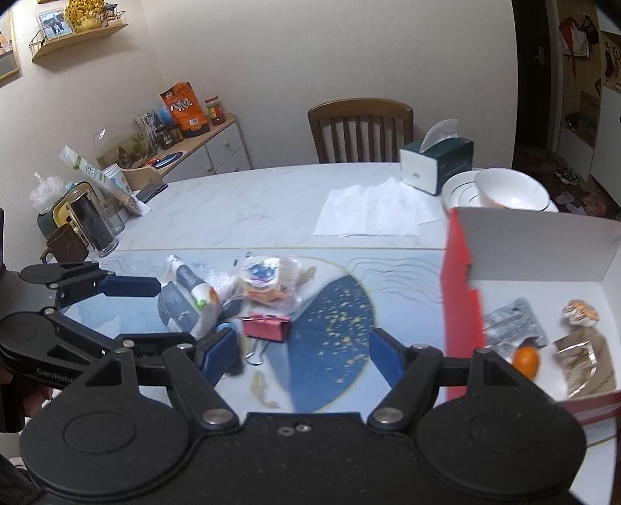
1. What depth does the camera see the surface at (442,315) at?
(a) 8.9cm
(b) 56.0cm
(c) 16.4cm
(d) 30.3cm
d
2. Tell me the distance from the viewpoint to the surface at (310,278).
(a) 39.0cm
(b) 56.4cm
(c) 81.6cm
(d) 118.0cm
a
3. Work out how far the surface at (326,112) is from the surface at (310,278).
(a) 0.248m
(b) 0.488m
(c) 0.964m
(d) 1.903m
c
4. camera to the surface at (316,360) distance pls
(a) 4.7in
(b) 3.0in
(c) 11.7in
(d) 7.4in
c
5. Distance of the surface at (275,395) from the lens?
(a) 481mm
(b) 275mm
b
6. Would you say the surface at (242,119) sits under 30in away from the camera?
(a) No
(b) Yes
a
